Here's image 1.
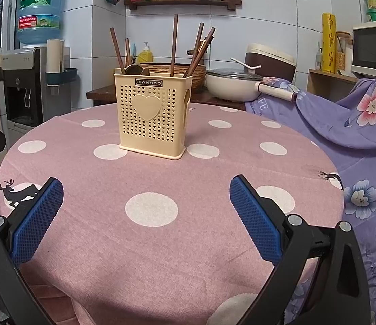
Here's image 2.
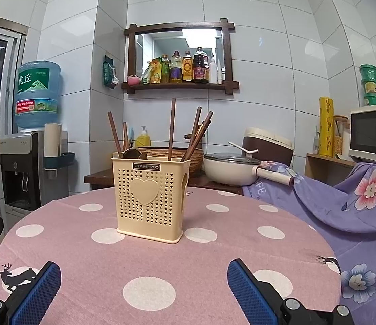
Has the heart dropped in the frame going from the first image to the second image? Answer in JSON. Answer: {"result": "yes"}
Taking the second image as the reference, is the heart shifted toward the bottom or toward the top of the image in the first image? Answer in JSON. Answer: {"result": "toward the top"}
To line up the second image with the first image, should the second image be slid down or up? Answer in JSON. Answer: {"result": "up"}
